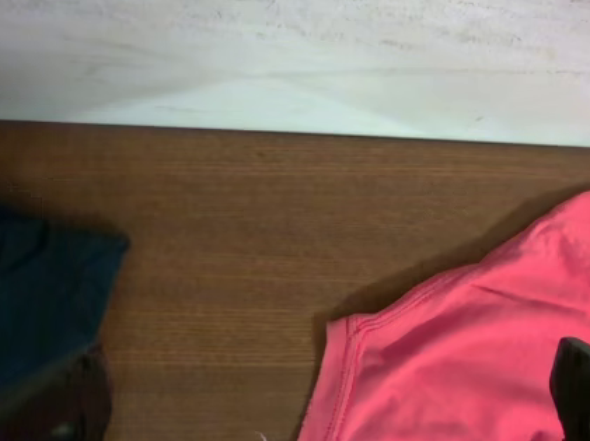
What's the approach-axis offset to the dark garment located at column 7, row 273 from the fingertips, in centimeters?
10.9

I need to center on the dark garment located at column 7, row 273. Shift left or right?
left

